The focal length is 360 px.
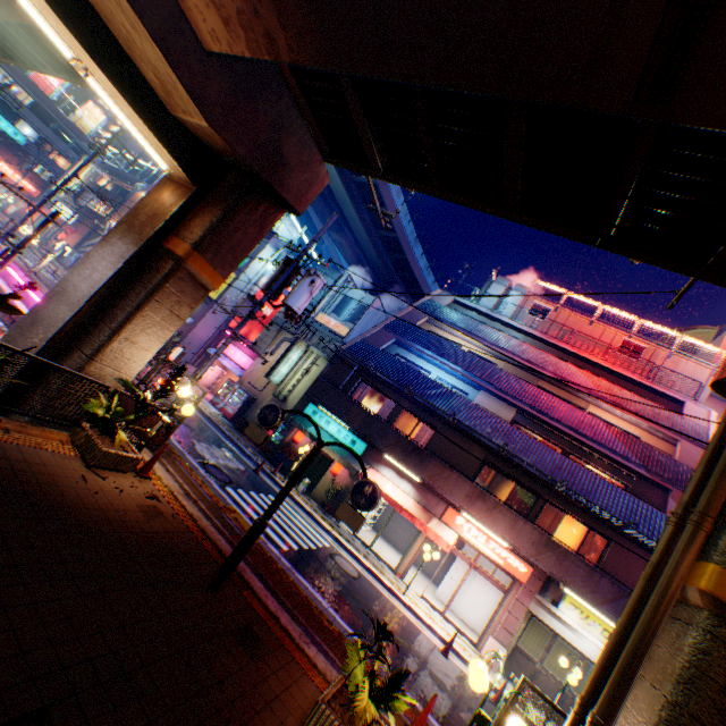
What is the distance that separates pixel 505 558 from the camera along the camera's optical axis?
51.0 feet

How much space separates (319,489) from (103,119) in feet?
229

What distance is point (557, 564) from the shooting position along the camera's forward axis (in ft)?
46.5

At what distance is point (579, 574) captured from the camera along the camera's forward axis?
546 inches

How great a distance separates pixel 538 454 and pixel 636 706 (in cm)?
1324

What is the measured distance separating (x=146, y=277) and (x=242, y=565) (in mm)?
7045

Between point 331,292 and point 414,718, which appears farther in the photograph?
point 331,292

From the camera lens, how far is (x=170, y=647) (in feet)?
15.7

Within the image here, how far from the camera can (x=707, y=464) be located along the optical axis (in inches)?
202

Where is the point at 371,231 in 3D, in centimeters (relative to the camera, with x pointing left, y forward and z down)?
(-99, 4222, -1524)

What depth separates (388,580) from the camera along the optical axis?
602 inches

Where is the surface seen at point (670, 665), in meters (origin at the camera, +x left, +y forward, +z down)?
(-3.41, 4.02, 3.35)

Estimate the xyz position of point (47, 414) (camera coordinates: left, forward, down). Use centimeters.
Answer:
(657, 755, 107)

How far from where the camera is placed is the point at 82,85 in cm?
1731

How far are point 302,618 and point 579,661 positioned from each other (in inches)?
489

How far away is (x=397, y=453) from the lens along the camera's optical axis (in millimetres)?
17594

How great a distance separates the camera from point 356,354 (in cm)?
2077

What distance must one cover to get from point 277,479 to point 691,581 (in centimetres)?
1617

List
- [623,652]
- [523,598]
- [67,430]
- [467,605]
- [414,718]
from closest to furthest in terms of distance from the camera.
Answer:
[623,652], [414,718], [67,430], [523,598], [467,605]

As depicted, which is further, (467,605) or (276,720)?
(467,605)

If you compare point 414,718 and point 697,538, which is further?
point 414,718

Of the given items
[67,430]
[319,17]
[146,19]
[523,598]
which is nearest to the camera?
[319,17]

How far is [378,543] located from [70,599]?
1813cm
